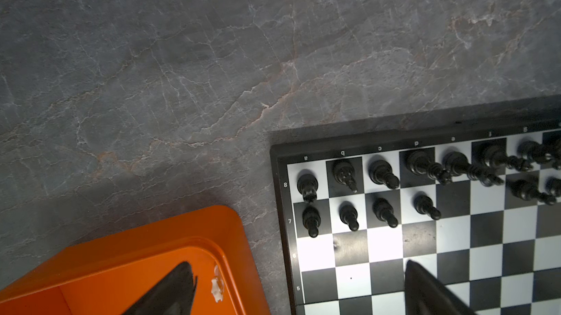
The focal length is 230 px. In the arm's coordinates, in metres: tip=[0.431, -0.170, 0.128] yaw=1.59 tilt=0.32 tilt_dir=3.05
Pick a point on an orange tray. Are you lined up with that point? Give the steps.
Orange tray: at (72, 296)
Where the gripper would land: (292, 185)
Offset right in the image ≈ -0.213 m
Offset up in the image ≈ -0.107 m
Image right, in the arm's axes = (cos(yaw), sin(yaw)) = (cos(1.59), sin(1.59)) = (-0.019, 1.000)
Image up, in the arm's axes = (-sin(yaw), cos(yaw)) = (-1.000, -0.019)
Move = offset right × image right + offset up × image up = -0.213 × (-0.019, 1.000) + (-0.107) × (-1.000, -0.019) = (0.111, -0.211) m
Goal = tip + move = (0.431, -0.170) + (0.111, -0.211) = (0.542, -0.381) m
Length of the move = √(0.111² + (-0.211)²) = 0.238 m
Lined up (within 0.02 m)? 0.238 ≥ 0.02, so no
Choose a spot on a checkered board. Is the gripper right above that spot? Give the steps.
Checkered board: at (498, 247)
Where the gripper would land: (292, 185)
Offset right in the image ≈ 0.192 m
Offset up in the image ≈ -0.059 m
Image right, in the arm's axes = (cos(yaw), sin(yaw)) = (cos(1.59), sin(1.59)) = (-0.019, 1.000)
Image up, in the arm's axes = (-sin(yaw), cos(yaw)) = (-1.000, -0.019)
Move = offset right × image right + offset up × image up = 0.192 × (-0.019, 1.000) + (-0.059) × (-1.000, -0.019) = (0.055, 0.193) m
Goal = tip + move = (0.431, -0.170) + (0.055, 0.193) = (0.486, 0.023) m
Length of the move = √(0.055² + 0.193²) = 0.201 m
Lined up (within 0.02 m)? 0.201 ≥ 0.02, so no
